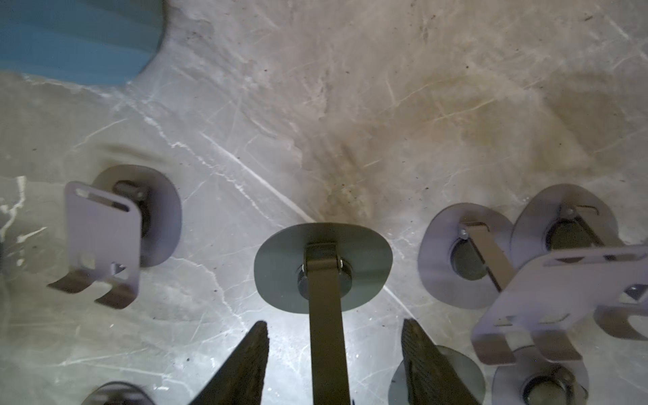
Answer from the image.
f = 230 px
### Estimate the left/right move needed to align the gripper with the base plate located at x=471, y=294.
That's 121 mm right.

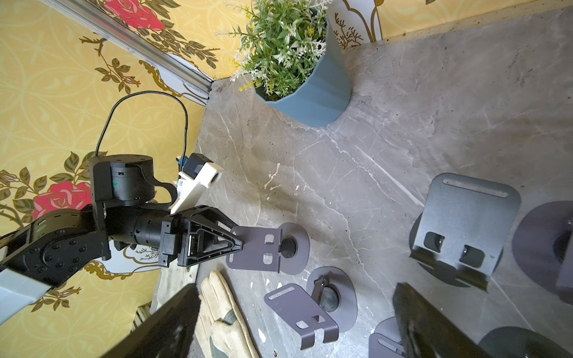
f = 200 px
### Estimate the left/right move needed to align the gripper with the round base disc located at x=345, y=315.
That's 74 mm right.

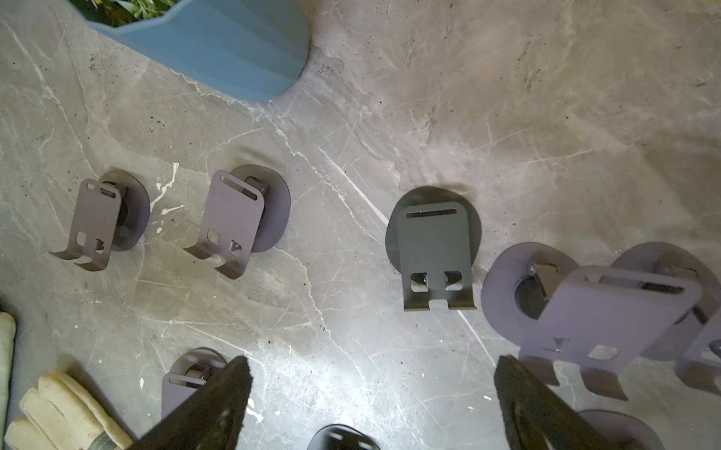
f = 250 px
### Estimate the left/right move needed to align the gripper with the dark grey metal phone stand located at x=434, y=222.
That's 55 mm right.

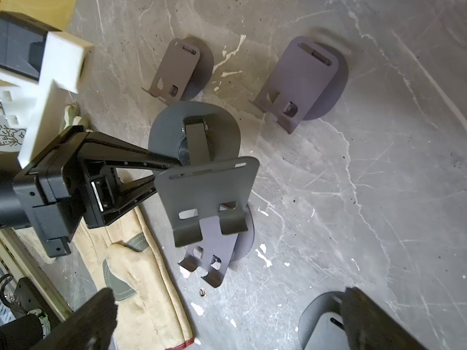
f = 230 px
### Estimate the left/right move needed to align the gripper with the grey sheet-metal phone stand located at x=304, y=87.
That's 81 mm right.

